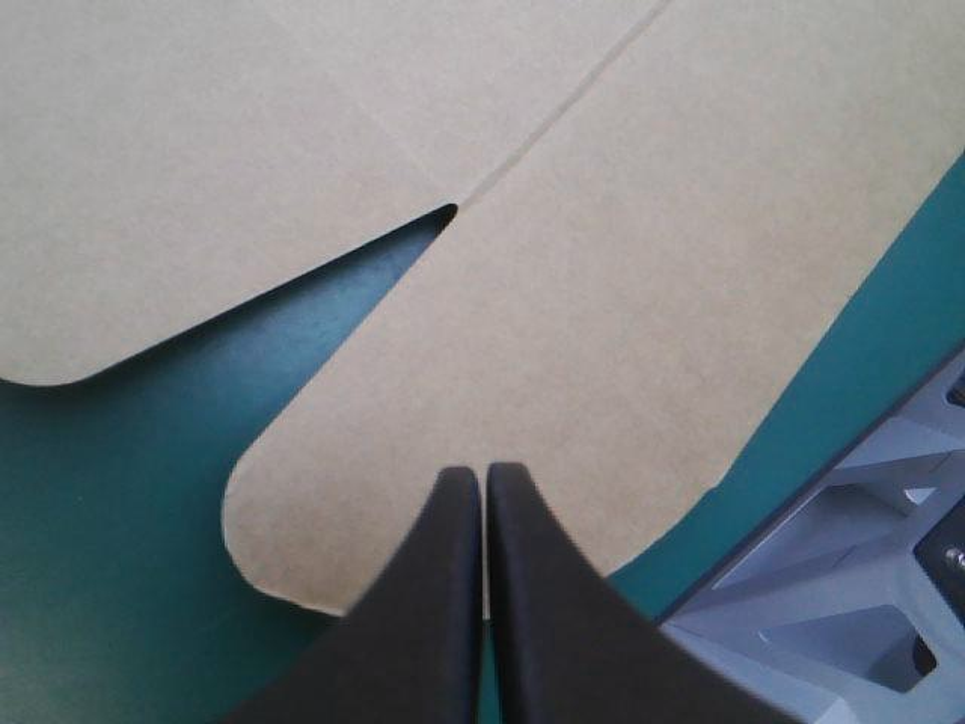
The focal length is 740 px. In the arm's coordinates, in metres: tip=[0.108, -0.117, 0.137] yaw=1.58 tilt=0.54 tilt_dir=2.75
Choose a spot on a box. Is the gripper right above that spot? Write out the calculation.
Box: at (603, 302)
Spot straight below the gripper: (418, 487)
Error right in the image ≈ 0.053 m
Error up in the image ≈ 0.048 m
Image right, in the arm's axes = (cos(yaw), sin(yaw)) = (cos(1.58), sin(1.58)) = (-0.009, 1.000)
Image up, in the arm's axes = (-sin(yaw), cos(yaw)) = (-1.000, -0.009)
Move = error right × image right + error up × image up = 0.053 × (-0.009, 1.000) + 0.048 × (-1.000, -0.009) = (-0.048, 0.053) m
Goal = tip + move = (0.108, -0.117) + (-0.048, 0.053) = (0.060, -0.064) m
Distance to move = √((-0.048)² + 0.053²) = 0.072 m
Lined up (within 0.02 m)? 0.072 ≥ 0.02, so no
